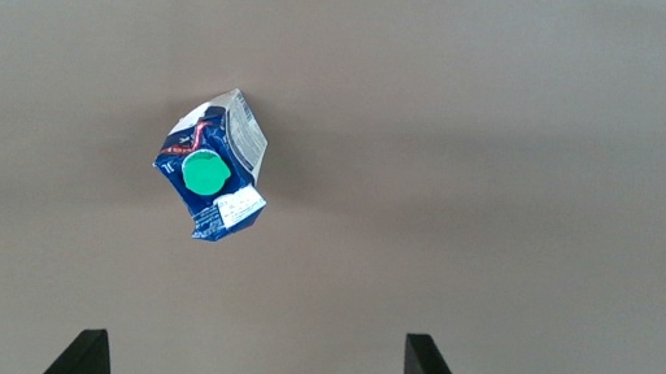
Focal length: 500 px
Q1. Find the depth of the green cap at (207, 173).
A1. That's 0.369 m.

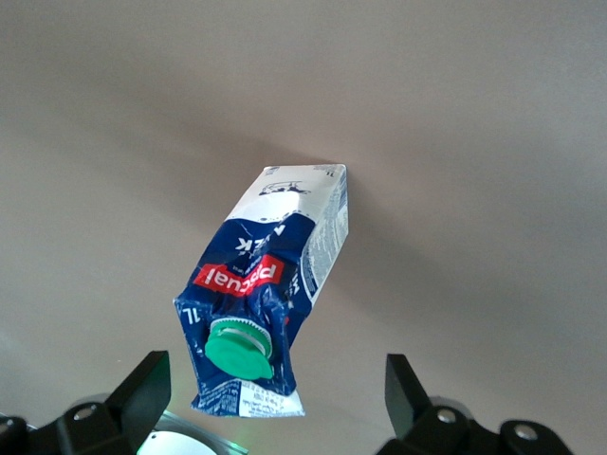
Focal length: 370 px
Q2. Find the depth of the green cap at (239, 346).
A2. That's 0.162 m.

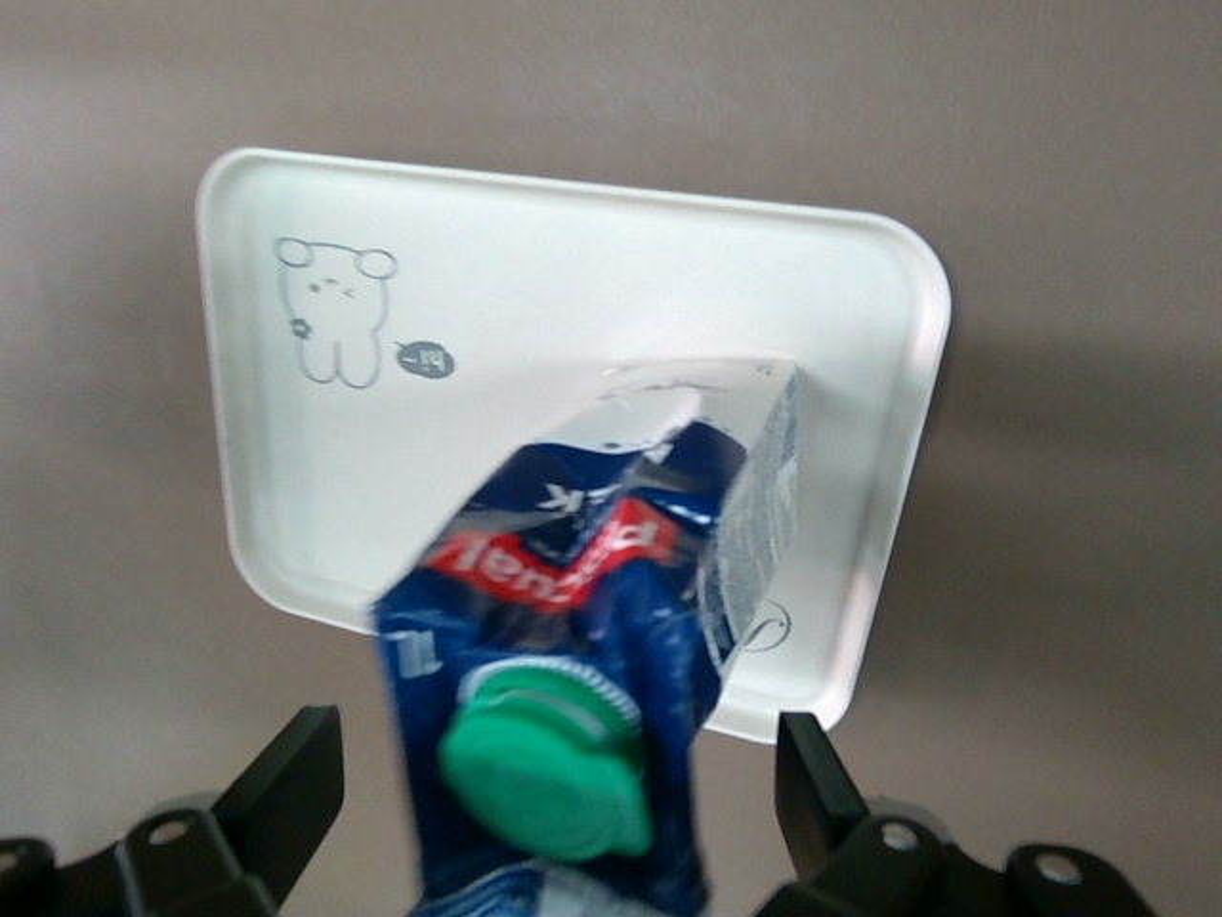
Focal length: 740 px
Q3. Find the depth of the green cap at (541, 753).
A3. That's 0.112 m.

